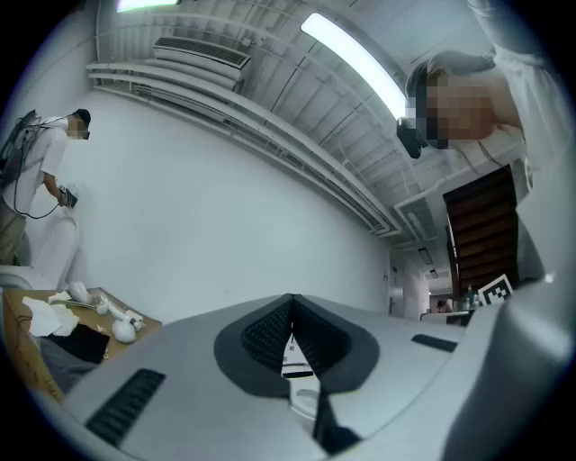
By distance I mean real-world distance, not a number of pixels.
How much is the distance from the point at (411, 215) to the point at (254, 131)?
About 2.60 meters.
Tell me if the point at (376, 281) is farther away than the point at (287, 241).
Yes.
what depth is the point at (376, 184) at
About 1.79 meters.
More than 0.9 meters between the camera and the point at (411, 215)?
Yes.
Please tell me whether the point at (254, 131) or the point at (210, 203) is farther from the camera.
The point at (254, 131).
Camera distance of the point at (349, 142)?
About 1.41 meters.
